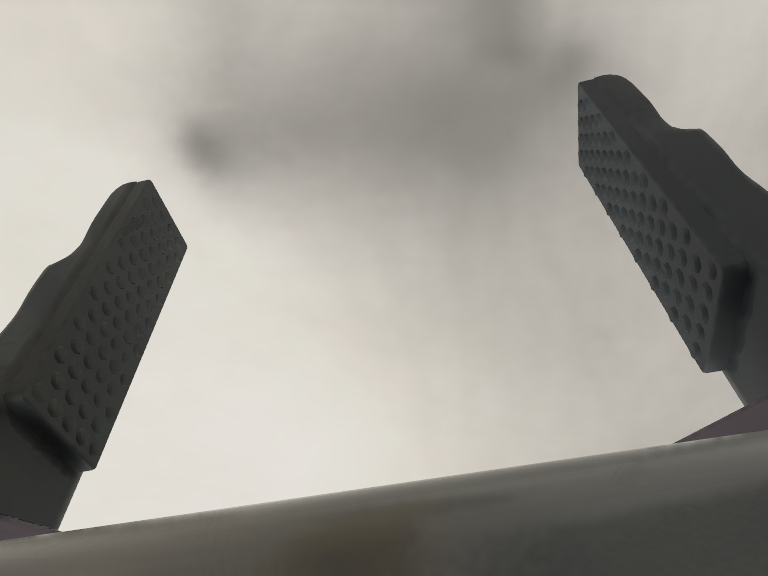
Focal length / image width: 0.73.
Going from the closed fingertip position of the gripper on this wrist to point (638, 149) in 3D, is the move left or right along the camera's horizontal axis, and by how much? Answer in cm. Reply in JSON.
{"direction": "right", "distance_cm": 5.1}

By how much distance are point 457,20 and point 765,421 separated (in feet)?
0.429

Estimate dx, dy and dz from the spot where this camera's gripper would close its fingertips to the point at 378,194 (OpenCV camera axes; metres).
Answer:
(0.003, -0.002, 0.047)

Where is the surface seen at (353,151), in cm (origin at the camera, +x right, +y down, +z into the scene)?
(-1.0, -4.3, 18.0)

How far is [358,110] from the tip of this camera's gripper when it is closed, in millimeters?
38

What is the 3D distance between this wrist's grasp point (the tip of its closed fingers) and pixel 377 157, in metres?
0.041

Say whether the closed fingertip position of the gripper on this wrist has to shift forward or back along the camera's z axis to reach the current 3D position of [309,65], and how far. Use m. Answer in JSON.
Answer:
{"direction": "forward", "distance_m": 0.020}

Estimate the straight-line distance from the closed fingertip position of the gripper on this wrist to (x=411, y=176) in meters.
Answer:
0.046

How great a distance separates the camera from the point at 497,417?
0.885ft

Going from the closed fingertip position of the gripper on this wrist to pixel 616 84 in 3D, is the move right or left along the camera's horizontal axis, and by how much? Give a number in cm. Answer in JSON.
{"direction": "right", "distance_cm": 5.5}

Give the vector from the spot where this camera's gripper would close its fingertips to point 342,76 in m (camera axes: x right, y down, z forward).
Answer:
(-0.007, -0.032, 0.022)

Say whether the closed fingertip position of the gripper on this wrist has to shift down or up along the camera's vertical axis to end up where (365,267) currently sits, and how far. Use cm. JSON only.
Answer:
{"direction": "down", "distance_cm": 2.1}

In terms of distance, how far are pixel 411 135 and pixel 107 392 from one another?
0.114 m

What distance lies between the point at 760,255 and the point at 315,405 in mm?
210

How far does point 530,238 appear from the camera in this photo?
0.204 m

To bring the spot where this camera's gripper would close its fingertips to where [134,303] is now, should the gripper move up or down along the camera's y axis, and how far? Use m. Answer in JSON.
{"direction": "down", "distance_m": 0.032}

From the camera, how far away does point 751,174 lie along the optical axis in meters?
0.190

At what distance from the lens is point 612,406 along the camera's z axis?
10.50 inches

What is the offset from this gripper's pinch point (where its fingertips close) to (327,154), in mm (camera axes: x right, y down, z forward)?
(-13, -13, 38)

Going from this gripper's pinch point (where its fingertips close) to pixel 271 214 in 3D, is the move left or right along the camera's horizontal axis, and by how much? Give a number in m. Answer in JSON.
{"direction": "left", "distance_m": 0.034}
